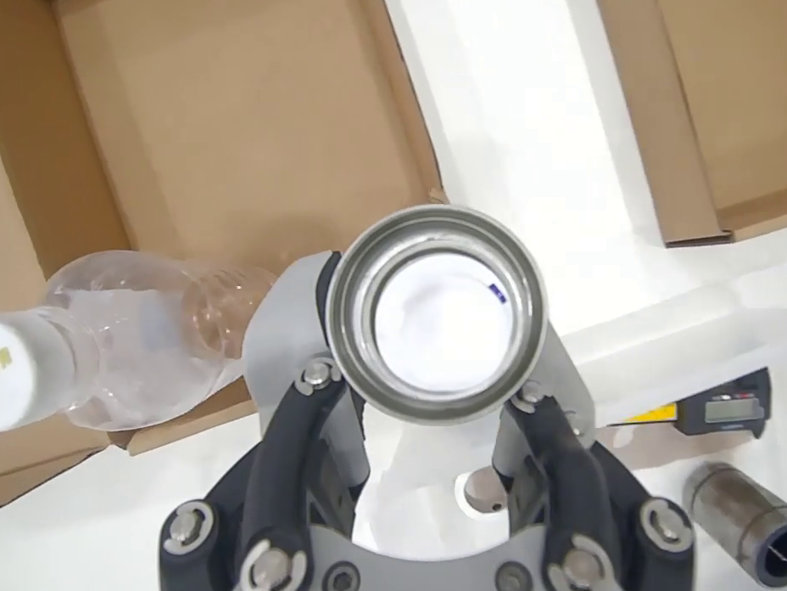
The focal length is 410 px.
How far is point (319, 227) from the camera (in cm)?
27.2
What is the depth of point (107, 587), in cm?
28.6
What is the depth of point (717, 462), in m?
0.300
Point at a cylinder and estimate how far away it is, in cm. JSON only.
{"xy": [750, 521], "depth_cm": 24.2}
